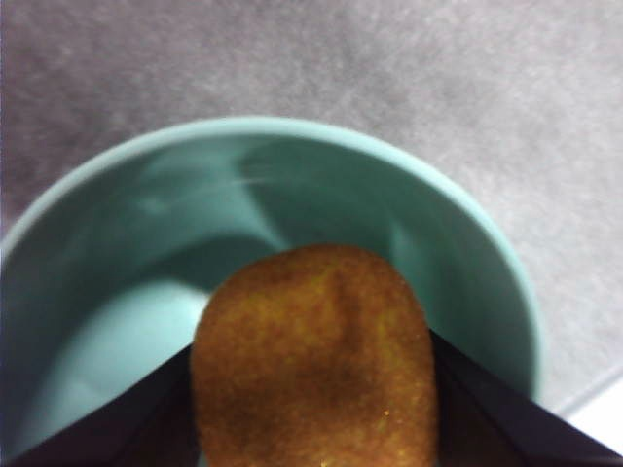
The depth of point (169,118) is 13.2cm.
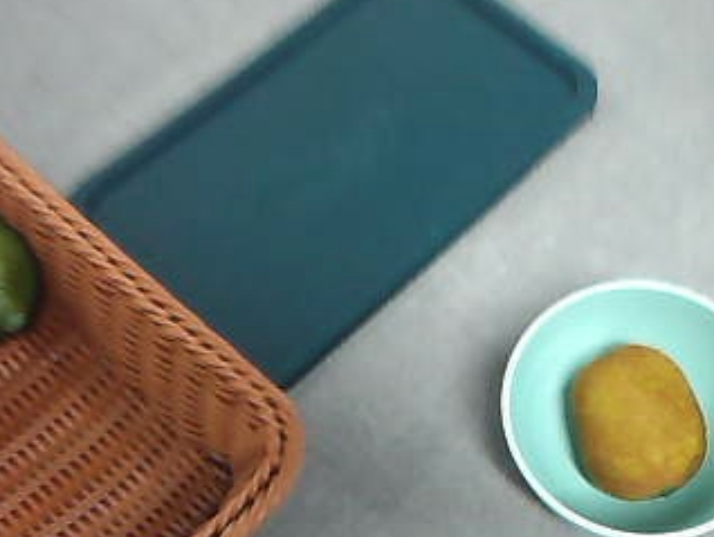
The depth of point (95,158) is 58.4cm.
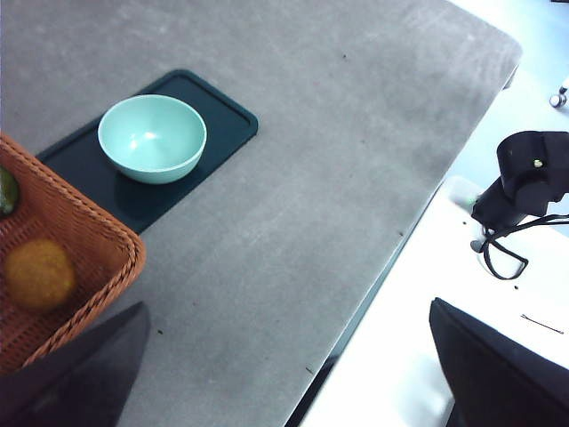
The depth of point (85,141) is 52.1cm.
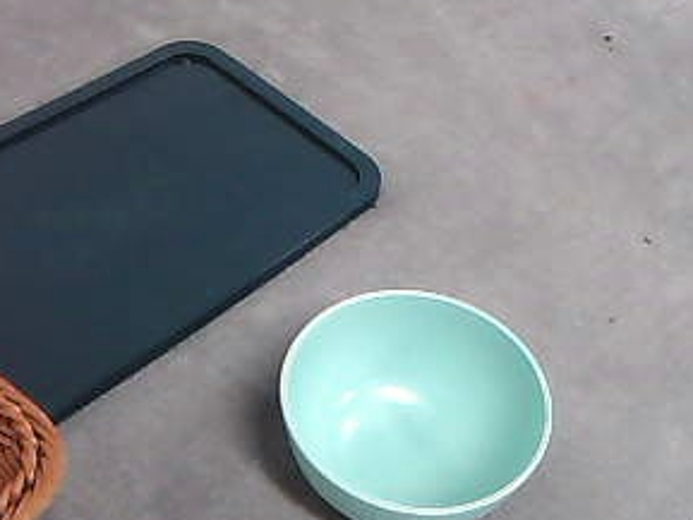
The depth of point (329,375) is 50.6cm.
